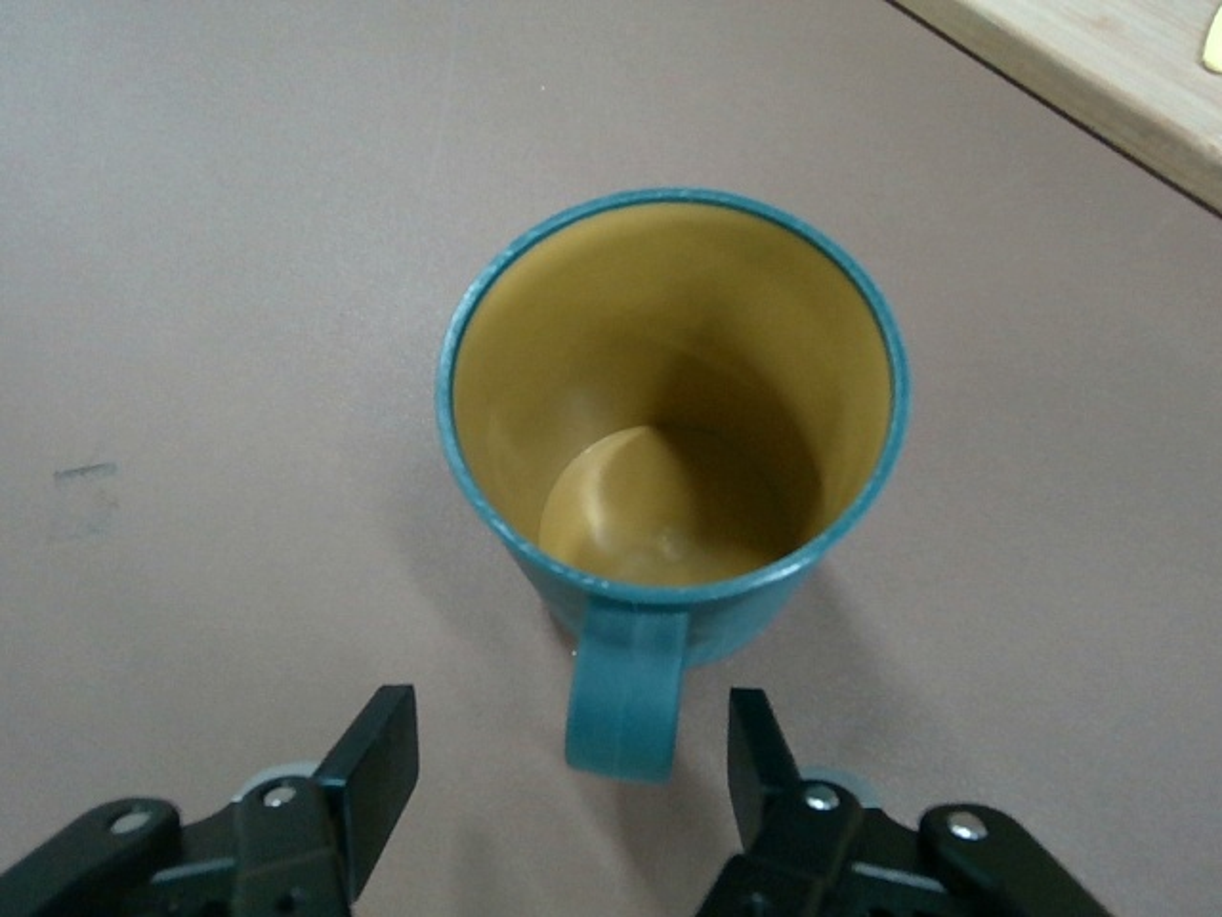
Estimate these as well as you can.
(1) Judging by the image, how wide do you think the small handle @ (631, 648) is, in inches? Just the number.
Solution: 0.7
